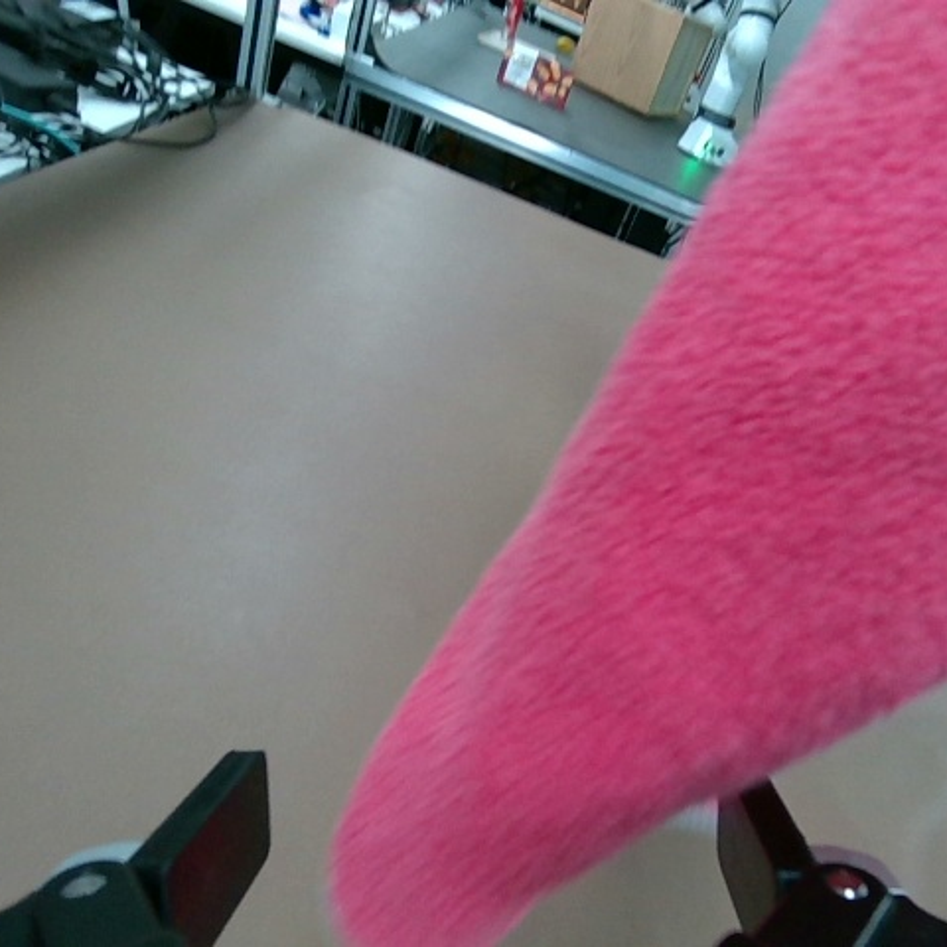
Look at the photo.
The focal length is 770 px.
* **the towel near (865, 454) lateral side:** Right
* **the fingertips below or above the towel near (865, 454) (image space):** Below
